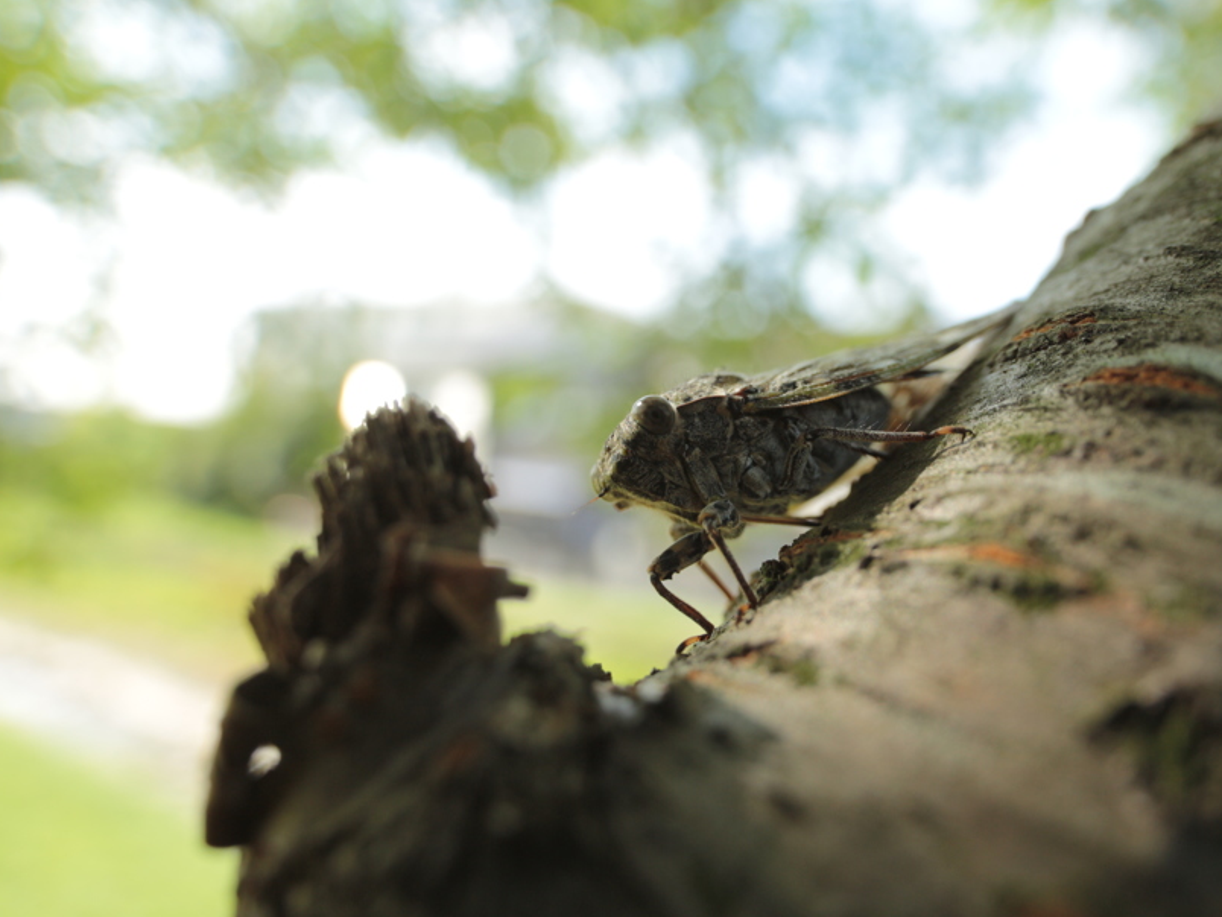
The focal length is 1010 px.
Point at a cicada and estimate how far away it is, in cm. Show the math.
Location: (763, 443)
Edge pixels: (620, 508), (1016, 306)
Size in the image = sqrt((1016 - 620)**2 + (508 - 306)**2) = 445 px
Physical size ~ 3.8 cm
Distance = focal length * physical size / size in the image = 1010 * 3.8 / 445 = 8.6 cm
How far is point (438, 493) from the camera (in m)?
0.045
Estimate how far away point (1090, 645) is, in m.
0.040
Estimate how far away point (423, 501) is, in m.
0.045
